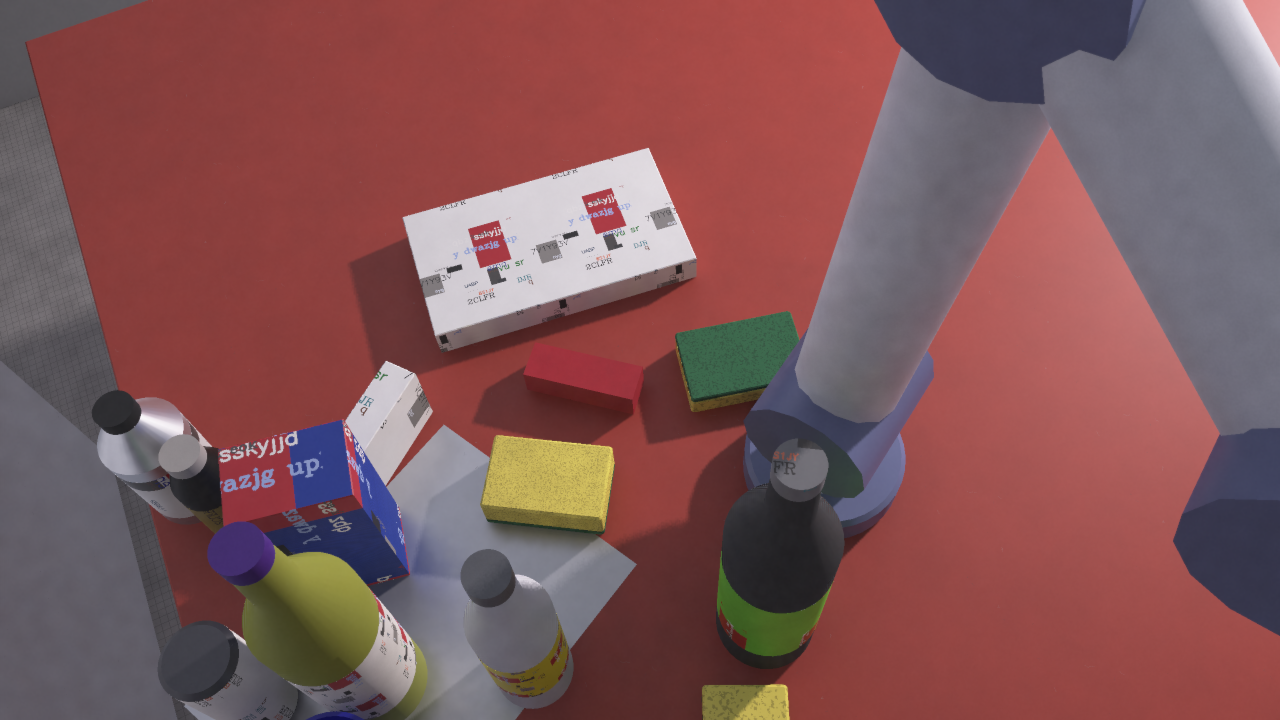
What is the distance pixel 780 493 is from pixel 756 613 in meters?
0.150

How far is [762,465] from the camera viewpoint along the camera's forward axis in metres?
0.869

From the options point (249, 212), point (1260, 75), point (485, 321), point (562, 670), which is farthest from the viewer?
point (249, 212)

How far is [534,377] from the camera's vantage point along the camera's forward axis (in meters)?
0.925

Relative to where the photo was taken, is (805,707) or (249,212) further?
(249,212)

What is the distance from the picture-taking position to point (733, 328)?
3.093 ft

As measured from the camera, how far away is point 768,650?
776 mm

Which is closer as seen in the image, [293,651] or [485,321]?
[293,651]

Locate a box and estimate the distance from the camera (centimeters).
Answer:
[547,249], 98.4 centimeters

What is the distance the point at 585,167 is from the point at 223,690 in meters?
0.557

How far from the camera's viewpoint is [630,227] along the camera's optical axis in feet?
3.258

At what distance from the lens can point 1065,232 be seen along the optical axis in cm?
101.0

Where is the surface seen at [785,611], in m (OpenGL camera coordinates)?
(0.093, -0.160, -0.690)

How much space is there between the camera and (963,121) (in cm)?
46.1

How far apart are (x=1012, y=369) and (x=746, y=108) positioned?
374 millimetres

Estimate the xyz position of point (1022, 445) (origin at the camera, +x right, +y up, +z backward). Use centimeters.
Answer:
(32.0, -7.2, -90.7)

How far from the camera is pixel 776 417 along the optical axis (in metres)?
0.751

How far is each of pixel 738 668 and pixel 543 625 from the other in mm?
200
